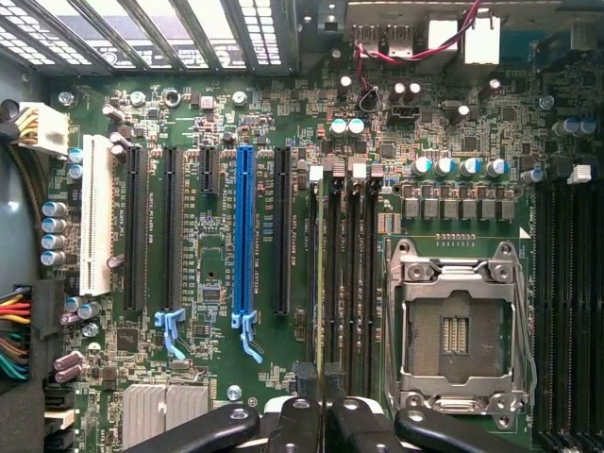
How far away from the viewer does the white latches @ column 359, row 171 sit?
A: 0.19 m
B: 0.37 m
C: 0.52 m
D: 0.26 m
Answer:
A
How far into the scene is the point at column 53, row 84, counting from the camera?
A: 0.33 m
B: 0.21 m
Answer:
B
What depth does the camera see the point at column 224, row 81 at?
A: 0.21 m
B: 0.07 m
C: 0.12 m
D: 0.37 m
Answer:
A
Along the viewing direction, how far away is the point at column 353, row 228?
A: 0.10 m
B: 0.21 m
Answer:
B
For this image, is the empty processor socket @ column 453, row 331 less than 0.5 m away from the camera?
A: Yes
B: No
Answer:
A
